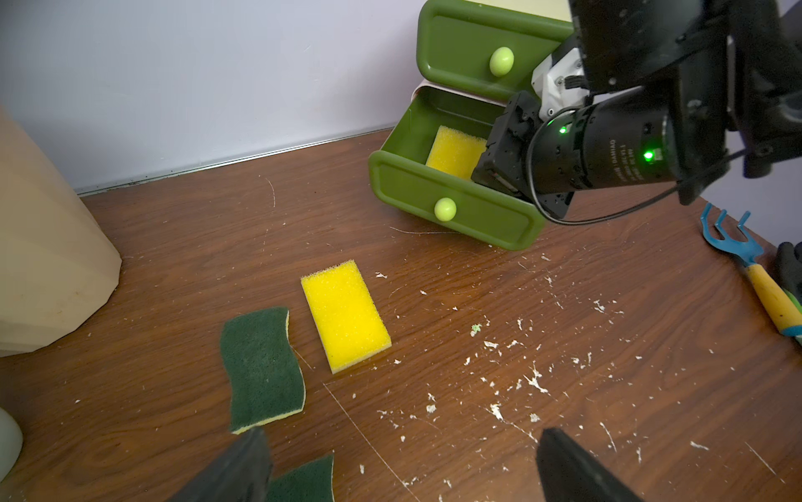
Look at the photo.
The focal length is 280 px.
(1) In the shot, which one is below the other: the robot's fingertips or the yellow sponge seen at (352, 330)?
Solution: In the shot, the robot's fingertips are below the yellow sponge seen at (352, 330).
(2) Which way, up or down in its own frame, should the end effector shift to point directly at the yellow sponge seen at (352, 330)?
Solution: For pointing at the yellow sponge seen at (352, 330), the required vertical shift in the gripper frame is down.
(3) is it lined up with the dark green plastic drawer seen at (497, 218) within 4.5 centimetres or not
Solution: No
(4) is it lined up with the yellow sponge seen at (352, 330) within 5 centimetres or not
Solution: No
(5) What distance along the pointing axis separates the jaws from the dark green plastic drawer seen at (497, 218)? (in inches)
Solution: The dark green plastic drawer seen at (497, 218): 9 inches.
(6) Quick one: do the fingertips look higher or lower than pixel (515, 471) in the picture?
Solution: In the picture, the fingertips appear higher than pixel (515, 471).
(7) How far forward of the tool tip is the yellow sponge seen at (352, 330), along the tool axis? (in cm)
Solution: Still 19 centimetres.
